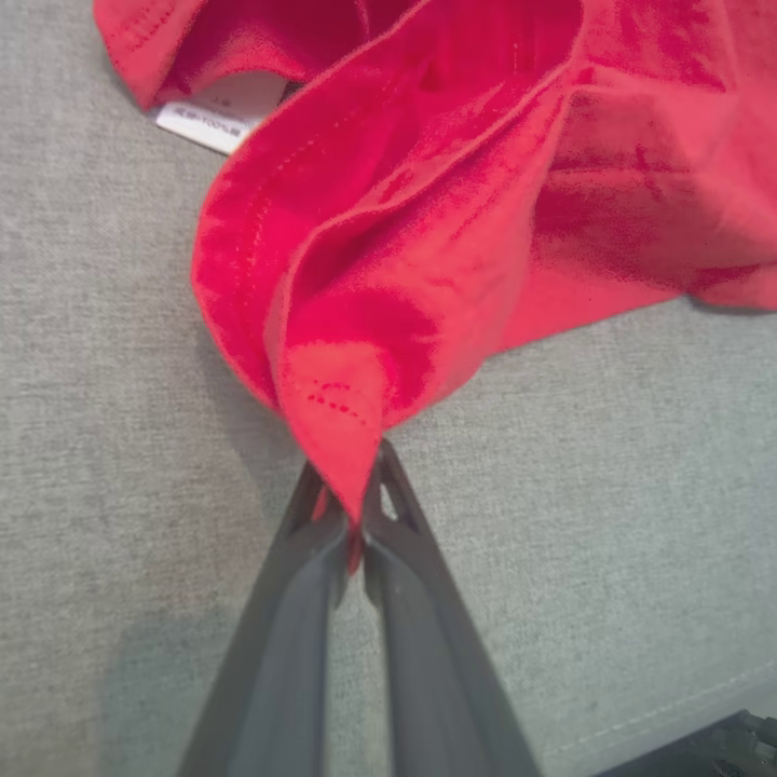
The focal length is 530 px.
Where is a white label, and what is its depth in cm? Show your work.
Position in the image: (222, 111)
Edges: (181, 135), (288, 88)
Size in pixels = √((288 − 181)² + (135 − 88)²) = 117 px
Physical size ≈ 3.4 cm
Depth = focal length × physical size ÷ size in pixels = 530 × 3.4 ÷ 117 = 15.4 cm
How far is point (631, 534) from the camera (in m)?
0.16
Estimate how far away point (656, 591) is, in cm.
15.8
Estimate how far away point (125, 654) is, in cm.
11.3
